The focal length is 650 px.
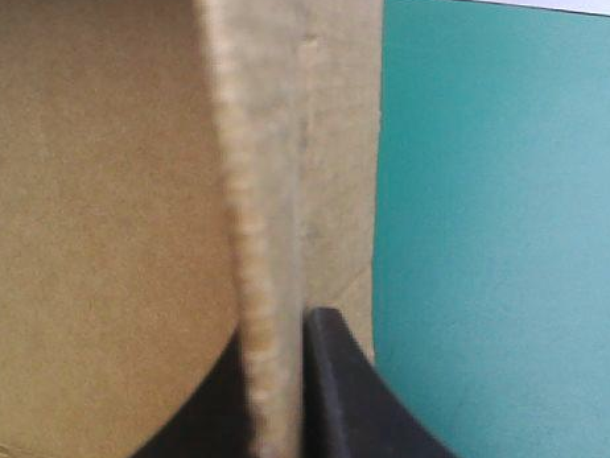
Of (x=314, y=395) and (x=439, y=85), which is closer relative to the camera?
(x=314, y=395)

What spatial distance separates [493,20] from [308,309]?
1.459 feet

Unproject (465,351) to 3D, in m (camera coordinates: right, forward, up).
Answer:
(0.093, 0.389, -0.071)

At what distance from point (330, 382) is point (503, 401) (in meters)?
0.307

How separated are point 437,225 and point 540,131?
3.81 inches

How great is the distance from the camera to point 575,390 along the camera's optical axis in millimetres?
366

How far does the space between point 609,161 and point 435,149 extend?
10.9cm

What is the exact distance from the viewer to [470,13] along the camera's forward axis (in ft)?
1.664

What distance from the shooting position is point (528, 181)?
42.9cm

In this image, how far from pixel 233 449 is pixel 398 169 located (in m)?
0.395

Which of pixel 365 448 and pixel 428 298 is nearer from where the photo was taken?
pixel 365 448

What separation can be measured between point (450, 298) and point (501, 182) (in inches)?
3.45

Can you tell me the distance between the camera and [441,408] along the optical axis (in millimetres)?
380

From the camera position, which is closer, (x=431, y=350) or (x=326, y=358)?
(x=326, y=358)

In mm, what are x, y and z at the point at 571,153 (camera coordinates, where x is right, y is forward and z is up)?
(173, 430, 49)

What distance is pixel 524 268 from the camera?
1.322 feet

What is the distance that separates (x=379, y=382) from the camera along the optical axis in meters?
0.094

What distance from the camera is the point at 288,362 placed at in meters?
0.099

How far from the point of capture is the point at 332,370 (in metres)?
0.096

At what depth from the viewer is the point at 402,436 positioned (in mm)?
81

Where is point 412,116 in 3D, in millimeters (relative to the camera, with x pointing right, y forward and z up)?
(79, 476, 82)
